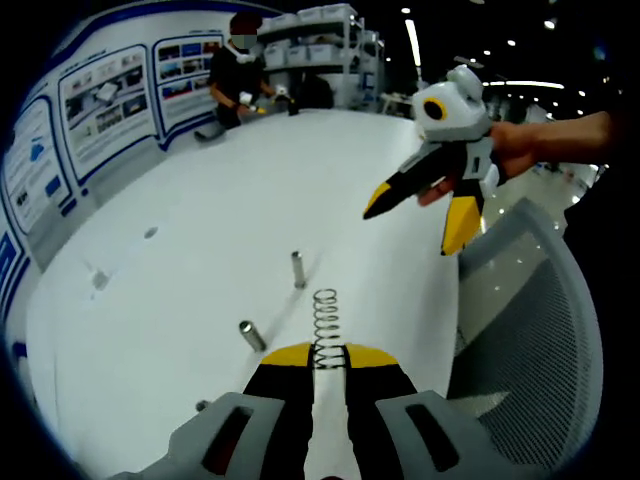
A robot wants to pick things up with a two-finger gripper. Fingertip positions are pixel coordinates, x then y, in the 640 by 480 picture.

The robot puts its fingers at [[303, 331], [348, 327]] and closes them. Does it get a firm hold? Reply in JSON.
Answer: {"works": true}

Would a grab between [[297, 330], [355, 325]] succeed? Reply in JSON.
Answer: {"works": true}

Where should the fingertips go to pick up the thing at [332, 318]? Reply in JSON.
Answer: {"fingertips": [[305, 330], [347, 325]]}

